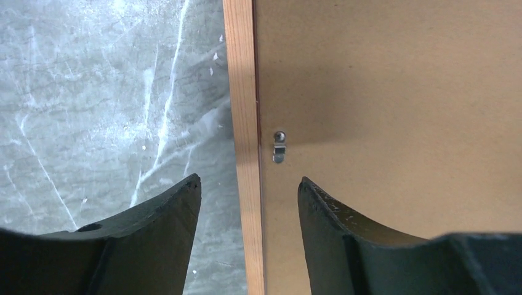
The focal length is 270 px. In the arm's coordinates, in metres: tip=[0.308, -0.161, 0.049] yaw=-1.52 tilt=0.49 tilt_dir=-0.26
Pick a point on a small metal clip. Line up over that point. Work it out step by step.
Small metal clip: at (279, 147)
Going straight down, the gripper lands at: (245, 164)
Offset right in the image: about 0.023 m
Offset up in the image: about 0.006 m
Image right, in the arm's axes = (cos(yaw), sin(yaw)) = (cos(-1.52), sin(-1.52)) = (0.051, -0.999)
Image up, in the arm's axes = (-sin(yaw), cos(yaw)) = (0.999, 0.051)
Move = offset right * image right + offset up * image up = 0.023 * (0.051, -0.999) + 0.006 * (0.999, 0.051) = (0.007, -0.023) m
Goal = tip + move = (0.308, -0.161) + (0.007, -0.023) = (0.315, -0.184) m
Length of the move = sqrt(0.007^2 + (-0.023)^2) = 0.024 m
Lined up before the move (within 0.02 m)? 0.024 >= 0.02, so no
